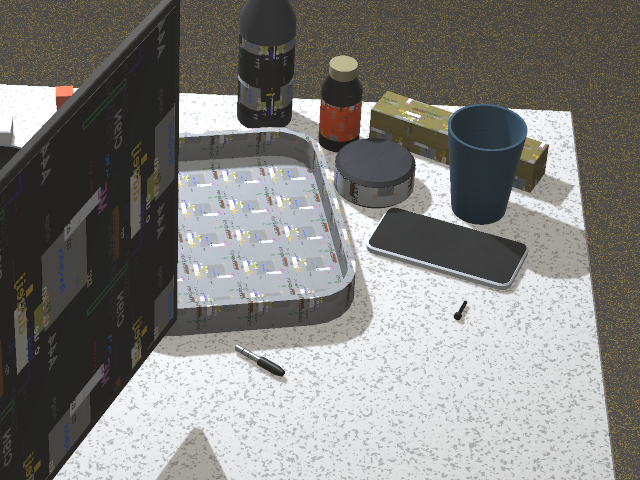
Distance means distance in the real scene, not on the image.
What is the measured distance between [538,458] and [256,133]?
0.521 meters

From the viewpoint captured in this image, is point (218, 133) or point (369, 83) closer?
point (218, 133)

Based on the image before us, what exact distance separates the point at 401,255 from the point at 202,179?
0.240 m

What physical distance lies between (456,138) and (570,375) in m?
0.280

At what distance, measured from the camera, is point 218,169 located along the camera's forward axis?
240.5cm

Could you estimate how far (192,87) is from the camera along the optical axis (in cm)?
396.6

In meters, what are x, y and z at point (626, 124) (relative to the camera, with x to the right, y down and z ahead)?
(0.534, -0.201, 3.940)

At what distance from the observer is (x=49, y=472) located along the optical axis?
192.3 centimetres

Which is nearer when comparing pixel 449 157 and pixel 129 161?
pixel 129 161

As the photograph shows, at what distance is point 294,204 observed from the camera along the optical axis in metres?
2.364

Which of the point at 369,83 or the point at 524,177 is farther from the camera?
the point at 369,83

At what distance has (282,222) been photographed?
2.340 metres

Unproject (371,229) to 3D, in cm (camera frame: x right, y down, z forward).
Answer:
(5.3, -1.1, 234.3)

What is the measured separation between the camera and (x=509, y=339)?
221.8 cm

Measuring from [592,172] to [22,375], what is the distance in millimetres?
2147

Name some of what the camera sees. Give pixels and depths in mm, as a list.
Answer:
- can (374, 173): 2359 mm
- plug (261, 361): 2163 mm

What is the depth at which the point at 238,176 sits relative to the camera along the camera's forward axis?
2397 millimetres

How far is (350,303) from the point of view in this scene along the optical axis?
2243mm
